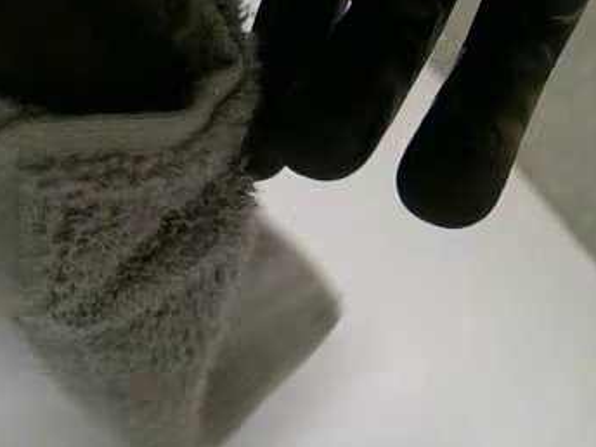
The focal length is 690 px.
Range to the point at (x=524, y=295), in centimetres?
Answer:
About 60.0 cm.
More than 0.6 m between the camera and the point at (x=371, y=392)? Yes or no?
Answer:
No.
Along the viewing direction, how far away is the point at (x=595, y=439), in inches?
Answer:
About 21.2 in.
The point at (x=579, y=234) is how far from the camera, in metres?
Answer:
About 0.736 m.
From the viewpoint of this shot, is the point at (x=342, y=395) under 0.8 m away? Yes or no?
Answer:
Yes.
